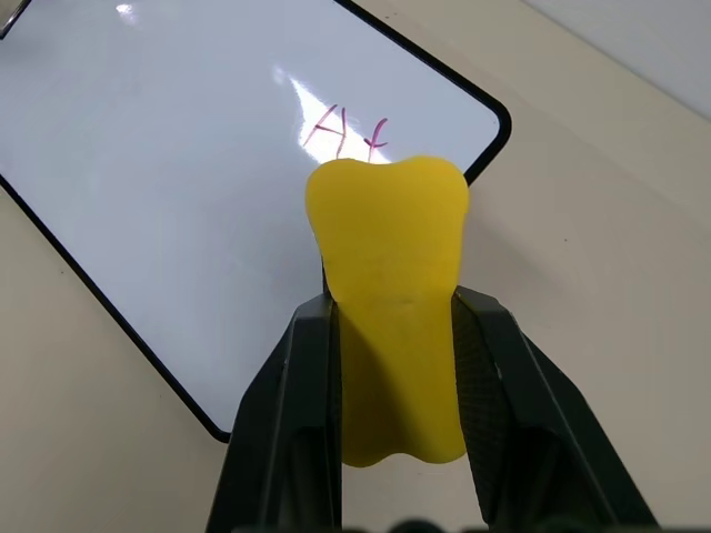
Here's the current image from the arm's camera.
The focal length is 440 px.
the eraser located at 389,299 depth value (millimetres): 93
estimated depth of the spot at pixel 446,210 (millimetres): 98
measured depth of the spot at pixel 352,381 (millimetres): 94
the spot at pixel 386,351 camera distance (millimetres): 92
